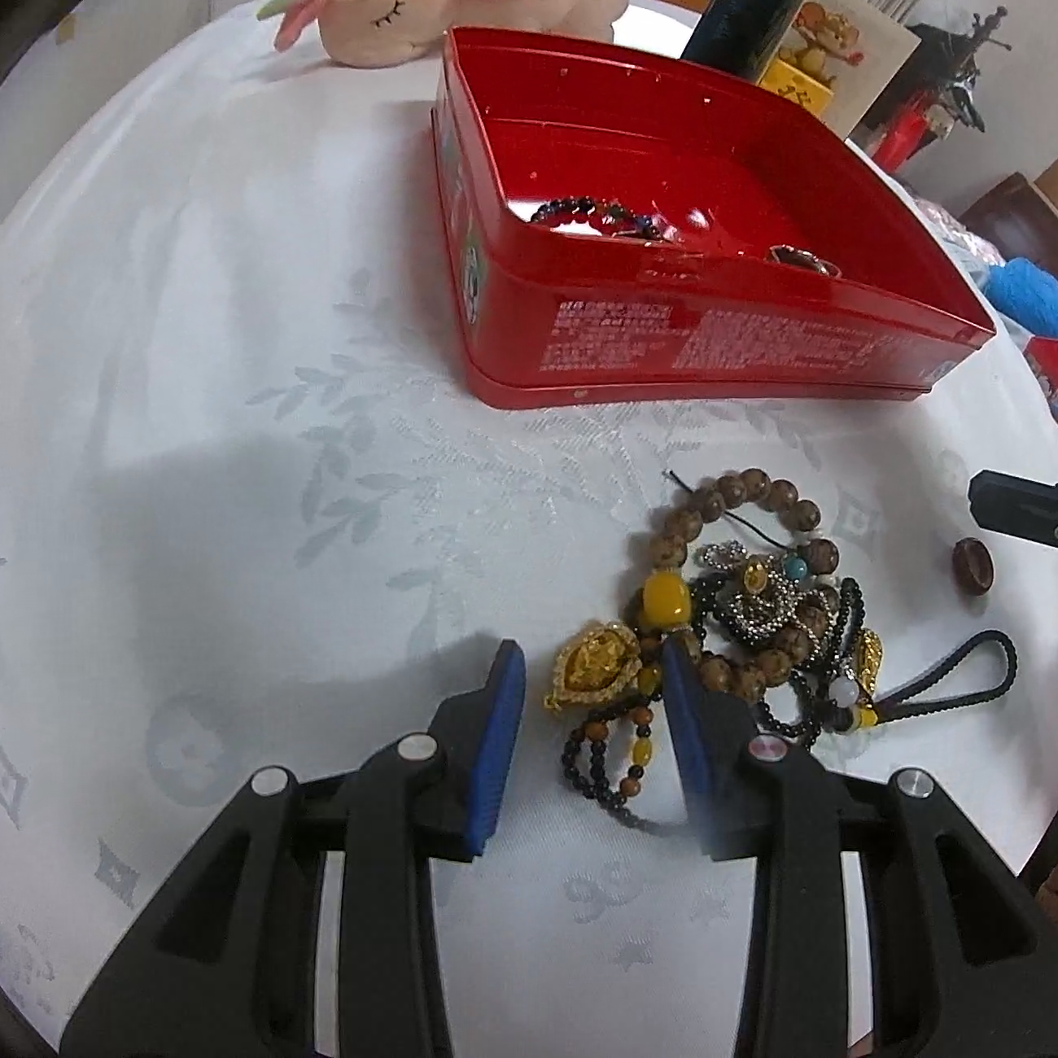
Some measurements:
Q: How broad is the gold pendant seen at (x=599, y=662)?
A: 0.9 in
